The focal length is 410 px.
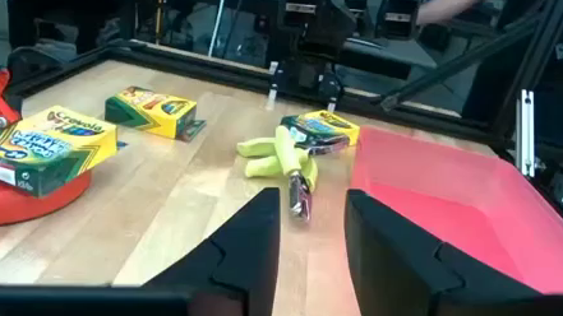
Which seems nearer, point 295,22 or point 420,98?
point 295,22

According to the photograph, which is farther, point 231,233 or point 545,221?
point 545,221

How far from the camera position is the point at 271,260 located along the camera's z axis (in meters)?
0.082

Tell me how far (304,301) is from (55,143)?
24.6 centimetres

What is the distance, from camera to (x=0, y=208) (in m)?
0.315

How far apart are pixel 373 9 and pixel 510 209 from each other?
28.9cm

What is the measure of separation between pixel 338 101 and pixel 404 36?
204 mm

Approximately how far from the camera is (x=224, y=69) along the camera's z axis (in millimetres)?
792

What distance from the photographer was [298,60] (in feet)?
2.391

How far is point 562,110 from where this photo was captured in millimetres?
782

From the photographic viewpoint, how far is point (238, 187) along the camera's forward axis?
44.8cm

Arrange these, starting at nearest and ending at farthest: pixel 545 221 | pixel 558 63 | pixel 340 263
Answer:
pixel 340 263 < pixel 545 221 < pixel 558 63

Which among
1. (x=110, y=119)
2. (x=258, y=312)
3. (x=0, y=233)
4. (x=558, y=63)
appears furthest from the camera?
(x=558, y=63)

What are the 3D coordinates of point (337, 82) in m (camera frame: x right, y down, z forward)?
(0.105, -0.143, 0.772)

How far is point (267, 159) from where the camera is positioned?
0.477 m

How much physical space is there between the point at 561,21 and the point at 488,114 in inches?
8.62

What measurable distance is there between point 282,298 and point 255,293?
0.268 meters

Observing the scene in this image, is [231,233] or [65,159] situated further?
[65,159]

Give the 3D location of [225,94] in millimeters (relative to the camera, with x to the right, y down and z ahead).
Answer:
(-97, -109, 708)

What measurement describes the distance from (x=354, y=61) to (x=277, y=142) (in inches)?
26.35

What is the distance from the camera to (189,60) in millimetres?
795

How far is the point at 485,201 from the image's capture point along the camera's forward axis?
51.8 cm

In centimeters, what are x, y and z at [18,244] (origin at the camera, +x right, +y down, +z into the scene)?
(-19.9, 6.5, 30.9)
